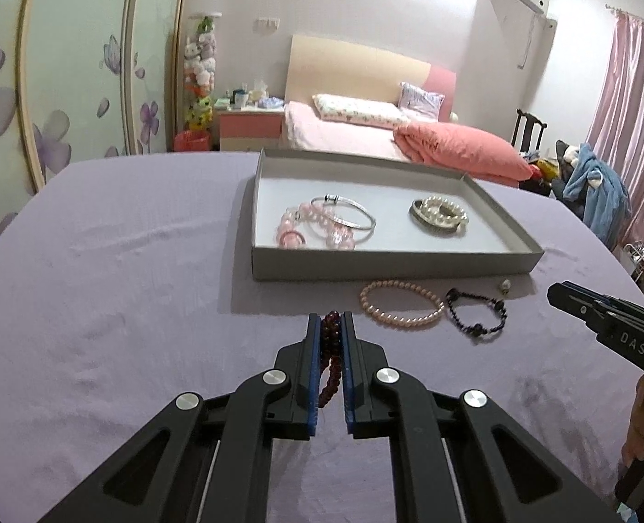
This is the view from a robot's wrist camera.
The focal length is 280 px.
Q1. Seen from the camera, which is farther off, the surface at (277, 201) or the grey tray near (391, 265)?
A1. surface at (277, 201)

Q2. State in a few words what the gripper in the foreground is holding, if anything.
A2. A dark reddish-brown beaded bracelet

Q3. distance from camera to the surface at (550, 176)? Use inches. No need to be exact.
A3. 67

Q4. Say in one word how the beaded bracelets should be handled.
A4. Gently

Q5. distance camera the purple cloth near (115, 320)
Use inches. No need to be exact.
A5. 6

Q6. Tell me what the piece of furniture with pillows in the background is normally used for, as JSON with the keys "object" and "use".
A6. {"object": "bed", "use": "sleeping"}

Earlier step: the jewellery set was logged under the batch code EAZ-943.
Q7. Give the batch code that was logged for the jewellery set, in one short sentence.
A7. The batch code was EAZ-943.

